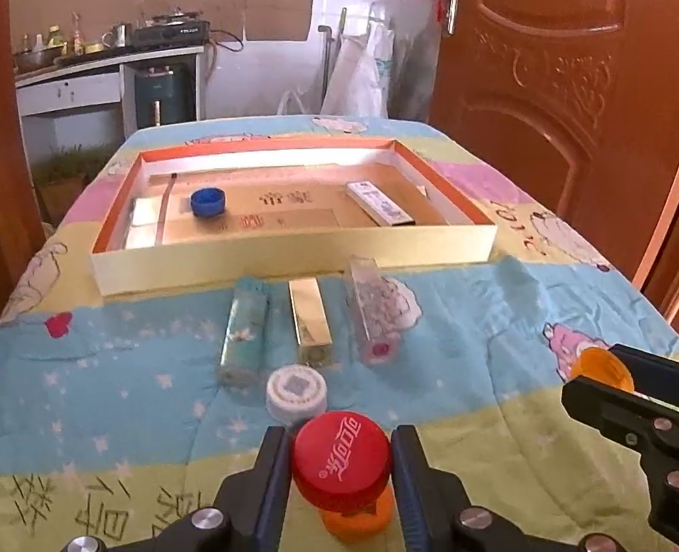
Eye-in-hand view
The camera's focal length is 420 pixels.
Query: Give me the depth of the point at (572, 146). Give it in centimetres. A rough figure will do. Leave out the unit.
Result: 69
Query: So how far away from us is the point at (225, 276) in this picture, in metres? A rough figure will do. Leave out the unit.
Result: 0.28
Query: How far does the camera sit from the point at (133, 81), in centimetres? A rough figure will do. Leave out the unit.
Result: 152
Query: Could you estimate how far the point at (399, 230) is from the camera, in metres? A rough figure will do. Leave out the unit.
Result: 0.29
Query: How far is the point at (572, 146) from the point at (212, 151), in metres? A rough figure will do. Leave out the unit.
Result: 0.64
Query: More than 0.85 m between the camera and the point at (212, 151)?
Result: No
